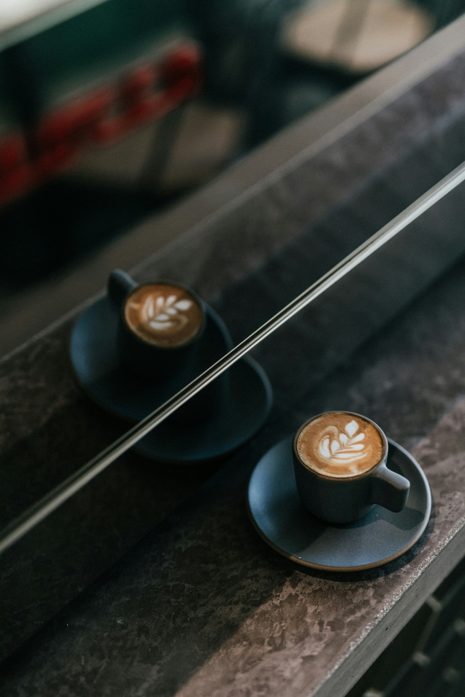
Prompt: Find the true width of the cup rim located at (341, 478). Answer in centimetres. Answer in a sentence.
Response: The span of the cup rim located at (341, 478) from edge to edge is 7.4 cm.

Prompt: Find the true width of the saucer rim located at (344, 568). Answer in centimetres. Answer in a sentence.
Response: The span of the saucer rim located at (344, 568) from edge to edge is 13.6 cm.

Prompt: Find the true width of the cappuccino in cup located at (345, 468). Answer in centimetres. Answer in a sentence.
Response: The span of the cappuccino in cup located at (345, 468) from edge to edge is 8.3 cm.

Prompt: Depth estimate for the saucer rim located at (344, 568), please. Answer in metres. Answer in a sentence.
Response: The saucer rim located at (344, 568) appears at a camera distance of 0.794 m.

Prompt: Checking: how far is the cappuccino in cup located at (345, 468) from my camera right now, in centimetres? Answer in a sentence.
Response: In this image, the depth of the cappuccino in cup located at (345, 468) is roughly 78.8 cm.

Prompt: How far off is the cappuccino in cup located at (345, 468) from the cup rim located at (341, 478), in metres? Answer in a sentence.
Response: distance from the cup rim located at (341, 478) to the cappuccino in cup located at (345, 468) is roughly 0.013 m

